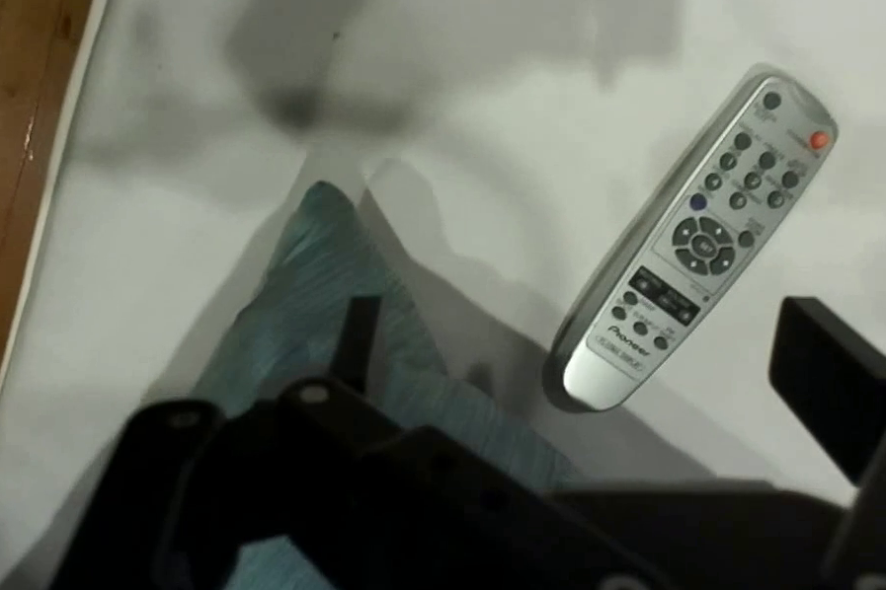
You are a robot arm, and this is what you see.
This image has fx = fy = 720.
On the image's horizontal axis, does the plump teal-blue cushion-like cloth seen at (x=329, y=267) fall left or right of the slim silver-grey remote control?
Answer:
Left.
Does the width of the slim silver-grey remote control exceed 0.03 meters? Reply YES or NO.
Answer:
YES.
